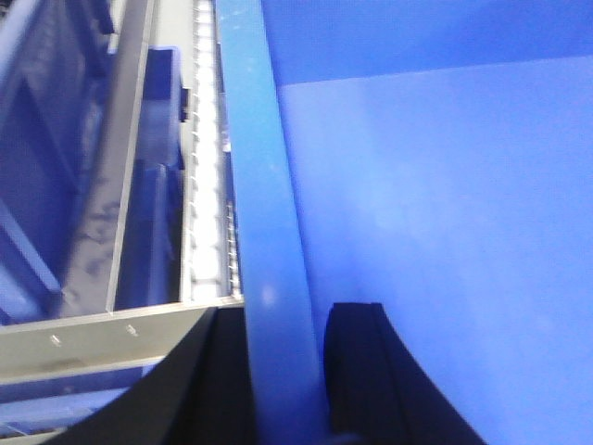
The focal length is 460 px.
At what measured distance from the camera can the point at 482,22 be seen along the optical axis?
1.038 feet

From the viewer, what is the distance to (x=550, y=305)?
0.273 m

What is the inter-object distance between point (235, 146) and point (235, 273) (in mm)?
266

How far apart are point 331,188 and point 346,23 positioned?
107 mm

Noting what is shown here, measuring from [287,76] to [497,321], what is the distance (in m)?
0.208

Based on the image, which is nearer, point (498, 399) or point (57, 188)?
point (498, 399)

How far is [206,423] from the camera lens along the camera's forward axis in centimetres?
7.7

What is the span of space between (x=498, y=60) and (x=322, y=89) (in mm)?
136

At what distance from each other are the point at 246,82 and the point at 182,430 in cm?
11.5

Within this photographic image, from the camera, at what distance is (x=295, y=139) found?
31.7cm

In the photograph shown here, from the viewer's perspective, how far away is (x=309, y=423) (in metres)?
0.091

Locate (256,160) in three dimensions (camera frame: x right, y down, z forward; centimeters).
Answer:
(-0.9, -1.2, 13.6)

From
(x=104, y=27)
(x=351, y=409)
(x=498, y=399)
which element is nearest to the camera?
(x=351, y=409)

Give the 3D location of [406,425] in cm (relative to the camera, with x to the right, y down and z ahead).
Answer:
(1.9, 3.5, 7.1)

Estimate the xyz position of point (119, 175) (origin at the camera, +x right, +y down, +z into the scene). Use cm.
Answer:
(-15.2, -2.4, 42.5)

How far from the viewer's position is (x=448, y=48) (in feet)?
1.086

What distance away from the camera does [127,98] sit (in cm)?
49.6

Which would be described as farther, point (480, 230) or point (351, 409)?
point (480, 230)

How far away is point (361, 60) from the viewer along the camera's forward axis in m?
0.326

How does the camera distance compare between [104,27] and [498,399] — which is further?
[104,27]

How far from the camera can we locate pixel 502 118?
32.3 centimetres

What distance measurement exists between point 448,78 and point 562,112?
0.082 m

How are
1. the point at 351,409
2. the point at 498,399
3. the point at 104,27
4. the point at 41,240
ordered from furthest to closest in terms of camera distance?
the point at 104,27 > the point at 41,240 > the point at 498,399 > the point at 351,409
